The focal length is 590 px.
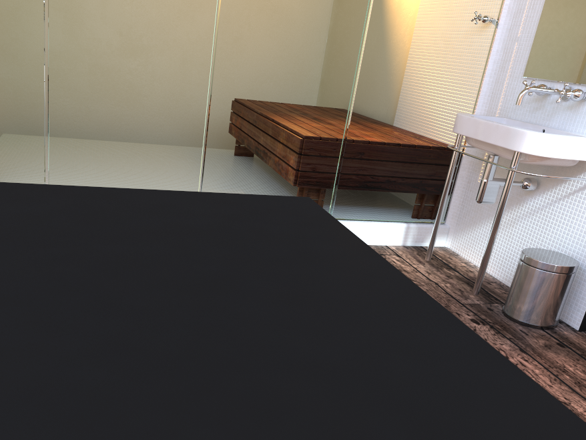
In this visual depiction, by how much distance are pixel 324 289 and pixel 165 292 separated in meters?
0.12

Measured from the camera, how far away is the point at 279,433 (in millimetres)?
265

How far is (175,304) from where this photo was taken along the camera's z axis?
377mm

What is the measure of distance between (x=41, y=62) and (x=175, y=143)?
639 millimetres

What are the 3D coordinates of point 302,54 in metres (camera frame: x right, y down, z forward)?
(0.04, -0.76, 2.75)

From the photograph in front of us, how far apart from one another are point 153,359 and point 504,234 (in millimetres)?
2785

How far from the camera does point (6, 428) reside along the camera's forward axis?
24 cm

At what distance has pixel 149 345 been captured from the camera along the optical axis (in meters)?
0.32

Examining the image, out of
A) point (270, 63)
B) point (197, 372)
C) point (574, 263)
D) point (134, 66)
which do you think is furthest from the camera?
point (270, 63)

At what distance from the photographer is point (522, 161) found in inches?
93.9

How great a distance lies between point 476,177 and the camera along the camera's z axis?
10.2 feet

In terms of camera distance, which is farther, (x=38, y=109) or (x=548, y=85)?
(x=548, y=85)

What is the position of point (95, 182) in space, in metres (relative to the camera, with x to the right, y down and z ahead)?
(-0.89, -0.17, 2.66)

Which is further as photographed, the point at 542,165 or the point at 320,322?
the point at 542,165

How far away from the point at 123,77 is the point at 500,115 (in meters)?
1.80

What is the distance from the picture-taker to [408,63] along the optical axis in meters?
2.91

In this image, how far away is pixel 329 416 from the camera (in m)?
0.28

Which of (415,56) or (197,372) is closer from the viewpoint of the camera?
(197,372)

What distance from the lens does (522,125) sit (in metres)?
2.72

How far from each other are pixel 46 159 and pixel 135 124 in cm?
127

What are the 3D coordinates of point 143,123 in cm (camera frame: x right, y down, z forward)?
(-66, -43, 263)

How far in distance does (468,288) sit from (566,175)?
638mm

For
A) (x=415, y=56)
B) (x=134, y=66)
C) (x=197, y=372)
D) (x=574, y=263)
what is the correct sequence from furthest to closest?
(x=415, y=56) → (x=134, y=66) → (x=574, y=263) → (x=197, y=372)
